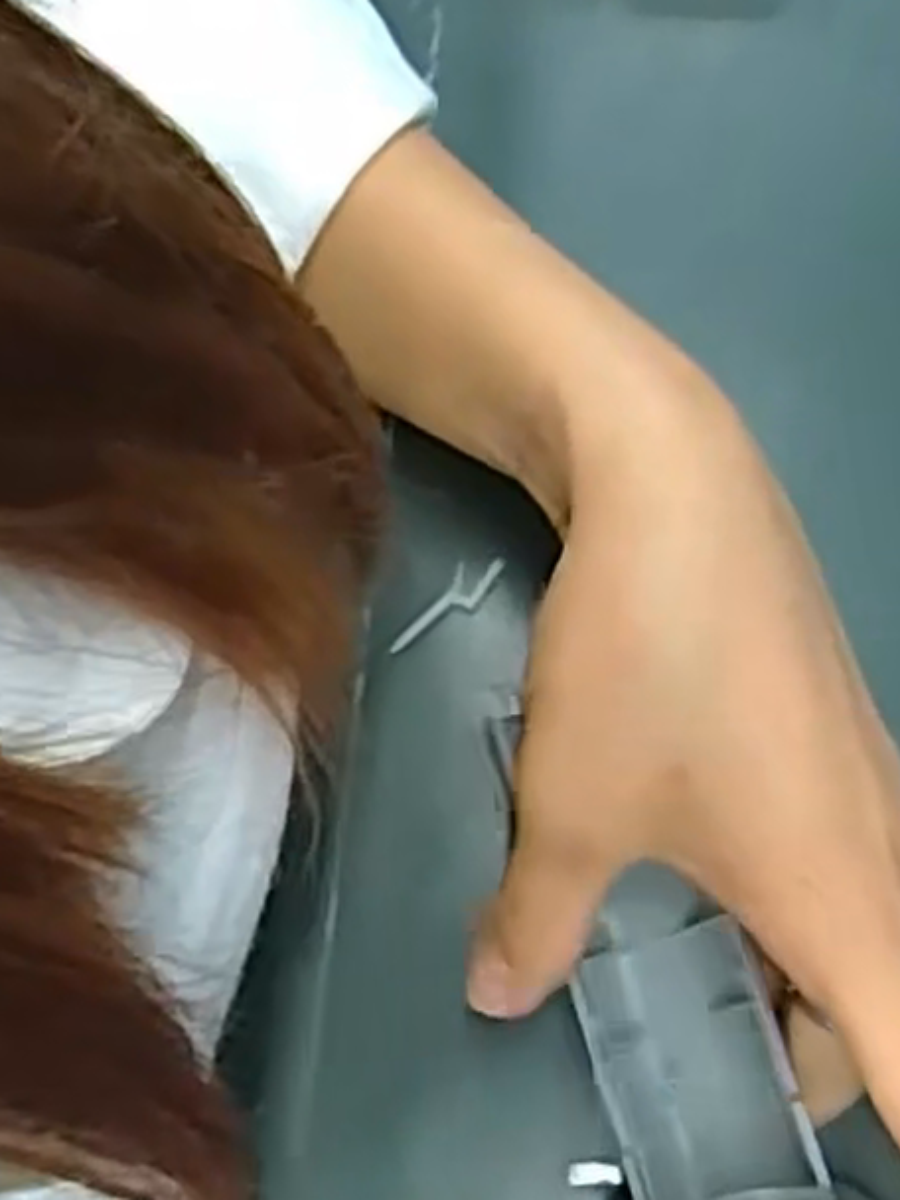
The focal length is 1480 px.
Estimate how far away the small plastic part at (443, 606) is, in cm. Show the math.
Opposite edges: (389, 653), (505, 559)
Actual size ≈ 3.1 cm
Apparent size = sqrt((505 - 389)^2 + (653 - 559)^2) = 149 px
Depth = focal length * actual size / apparent size = 1480 * 3.1 / 149 = 30.8 cm
